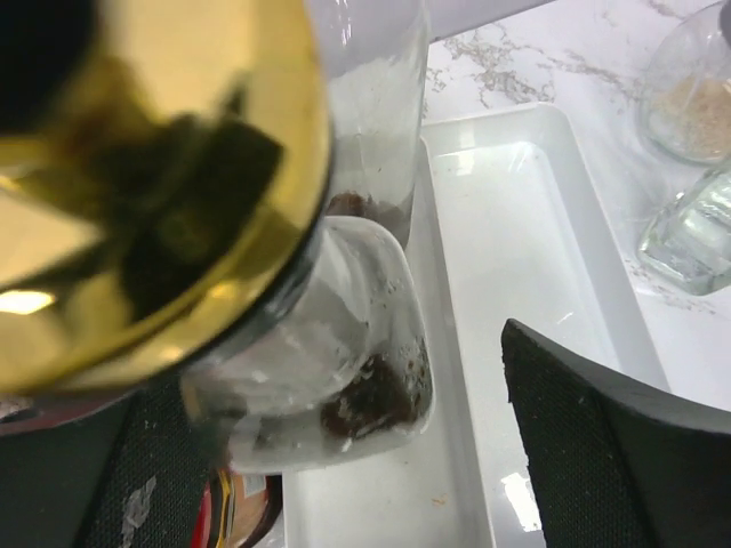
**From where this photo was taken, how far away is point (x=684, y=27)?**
I'd say 37.3 centimeters.

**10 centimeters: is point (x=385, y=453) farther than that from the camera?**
yep

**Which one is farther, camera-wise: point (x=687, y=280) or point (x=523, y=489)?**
It's point (x=687, y=280).

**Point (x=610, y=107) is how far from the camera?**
That's 34.8 centimeters.

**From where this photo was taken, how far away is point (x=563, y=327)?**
About 28.7 centimeters.

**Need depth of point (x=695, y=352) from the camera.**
Looks like 28.1 centimeters.

